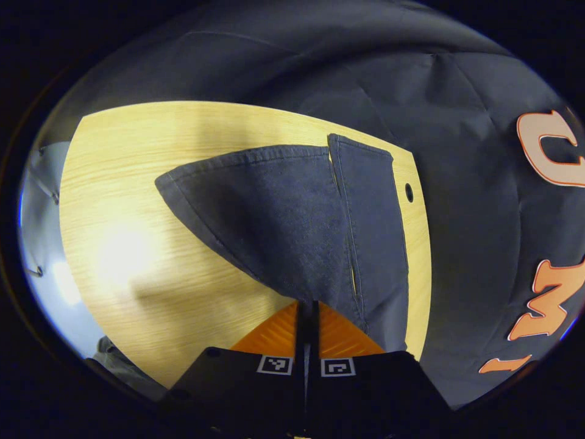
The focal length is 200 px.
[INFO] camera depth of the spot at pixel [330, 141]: 28 centimetres
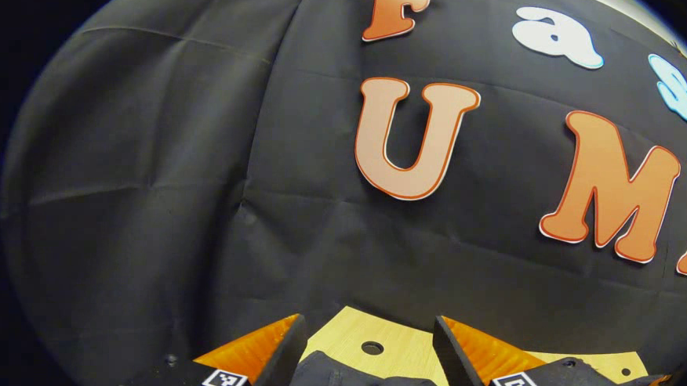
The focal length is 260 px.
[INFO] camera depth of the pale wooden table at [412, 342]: 55 centimetres
